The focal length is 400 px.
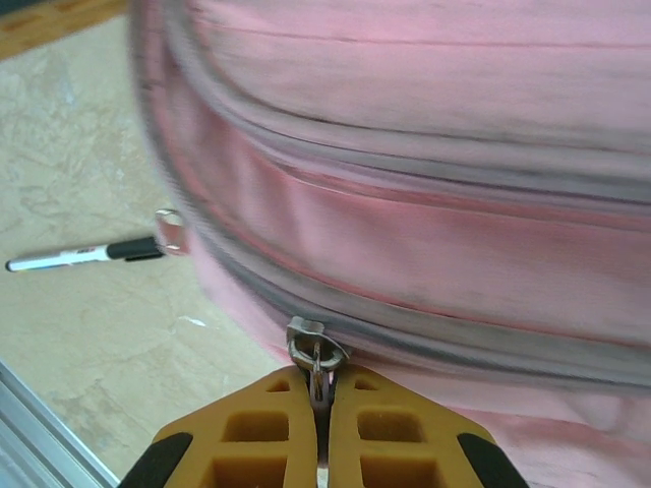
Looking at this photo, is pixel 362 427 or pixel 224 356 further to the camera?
pixel 224 356

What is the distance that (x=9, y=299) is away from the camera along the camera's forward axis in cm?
30.0

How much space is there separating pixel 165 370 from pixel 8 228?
16.5 cm

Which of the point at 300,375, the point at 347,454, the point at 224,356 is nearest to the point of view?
the point at 347,454

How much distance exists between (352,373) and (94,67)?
265 mm

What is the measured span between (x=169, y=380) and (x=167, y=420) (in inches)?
1.12

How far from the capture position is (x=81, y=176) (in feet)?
0.862

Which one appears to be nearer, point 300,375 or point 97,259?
point 300,375

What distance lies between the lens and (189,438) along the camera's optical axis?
0.061 metres

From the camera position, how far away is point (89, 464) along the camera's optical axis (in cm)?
29.0

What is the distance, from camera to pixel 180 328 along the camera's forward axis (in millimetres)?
249

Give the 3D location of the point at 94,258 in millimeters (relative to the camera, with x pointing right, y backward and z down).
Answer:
(-156, -264, 11)

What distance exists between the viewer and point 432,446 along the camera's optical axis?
0.196 feet

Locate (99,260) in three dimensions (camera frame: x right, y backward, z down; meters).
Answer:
(-0.153, -0.265, 0.012)

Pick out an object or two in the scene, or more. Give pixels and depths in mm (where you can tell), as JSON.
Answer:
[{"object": "marker", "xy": [86, 254], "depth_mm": 267}, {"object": "slider", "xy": [310, 341]}]

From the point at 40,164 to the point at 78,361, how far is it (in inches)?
5.59

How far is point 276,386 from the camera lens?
0.080 m

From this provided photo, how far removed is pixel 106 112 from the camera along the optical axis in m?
0.251
